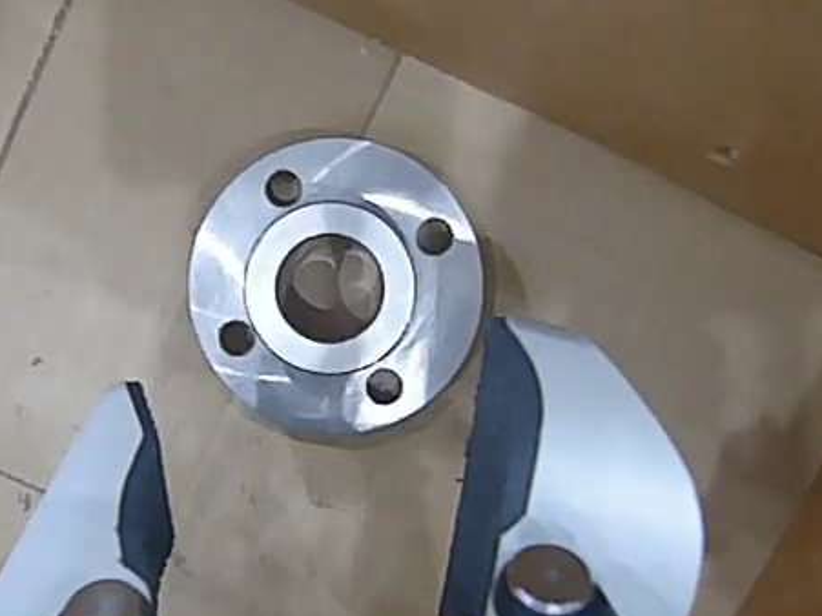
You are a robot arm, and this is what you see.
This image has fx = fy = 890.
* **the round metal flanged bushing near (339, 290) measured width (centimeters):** 5.7
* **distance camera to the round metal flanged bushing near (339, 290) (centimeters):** 17.2
